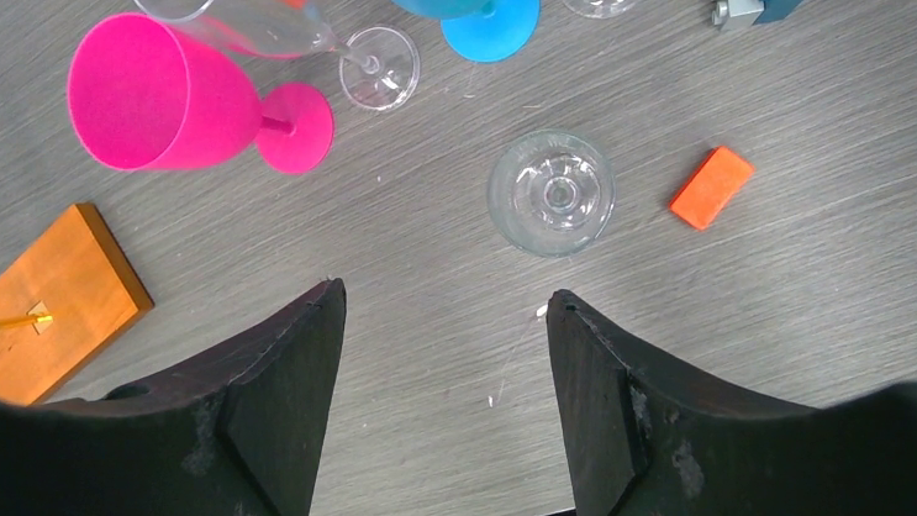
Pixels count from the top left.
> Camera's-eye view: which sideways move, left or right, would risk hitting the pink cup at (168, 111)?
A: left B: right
A
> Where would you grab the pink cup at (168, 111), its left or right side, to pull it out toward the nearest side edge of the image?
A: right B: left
B
